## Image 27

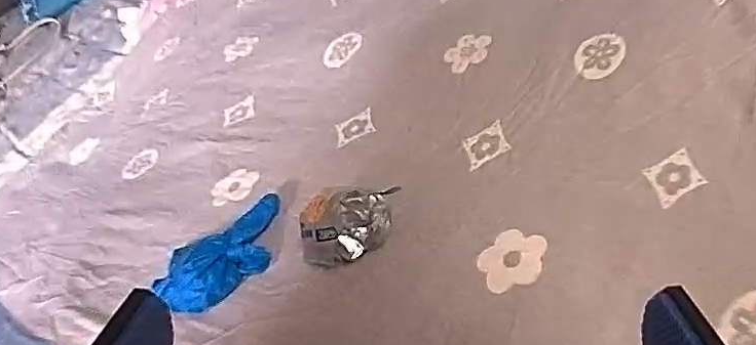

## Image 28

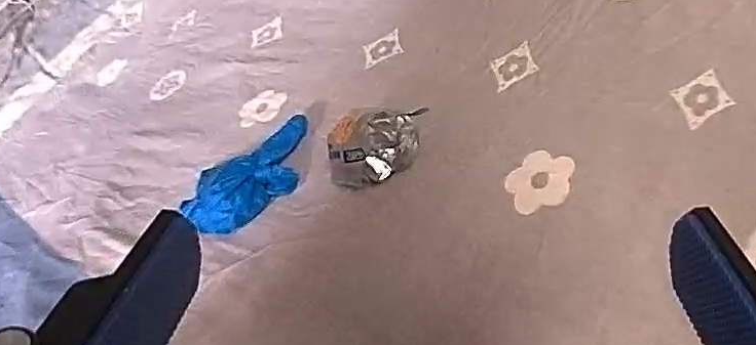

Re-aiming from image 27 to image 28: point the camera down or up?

down

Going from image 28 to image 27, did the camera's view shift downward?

no

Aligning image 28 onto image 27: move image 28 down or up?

down

